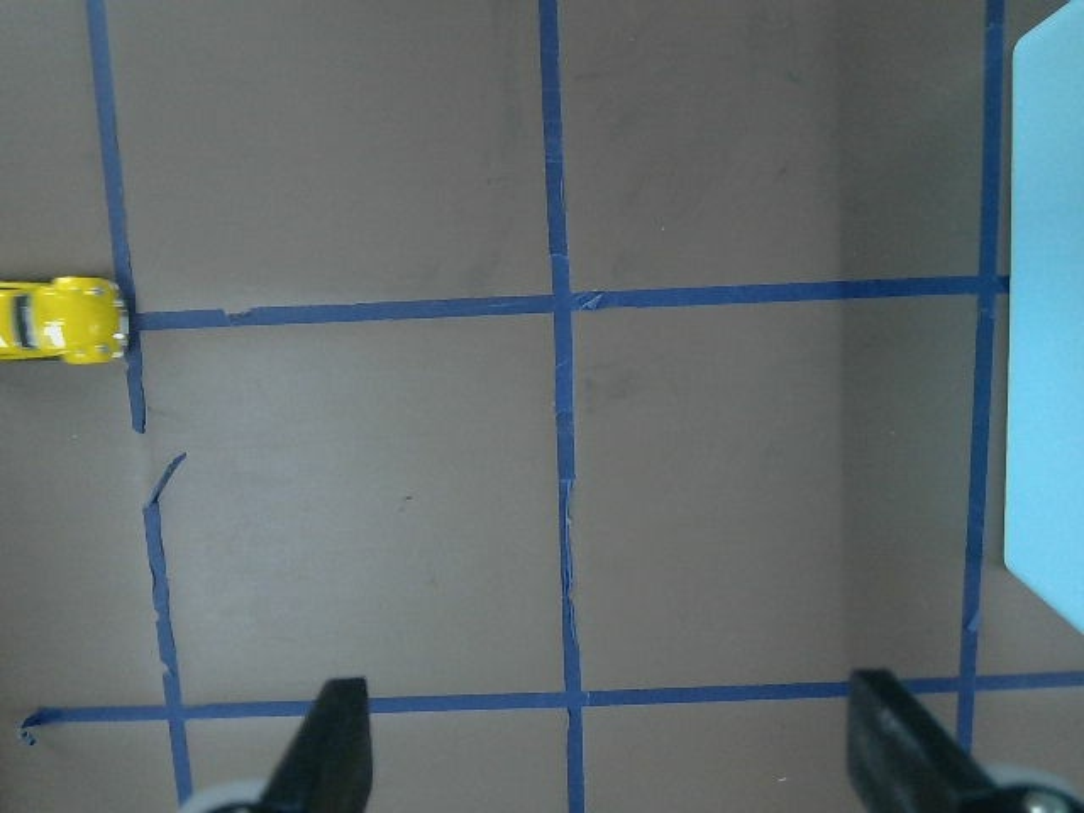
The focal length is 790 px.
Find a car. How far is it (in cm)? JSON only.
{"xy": [70, 317], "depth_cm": 42.2}
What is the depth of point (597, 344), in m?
0.447
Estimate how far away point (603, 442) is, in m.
0.456
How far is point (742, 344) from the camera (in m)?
0.446
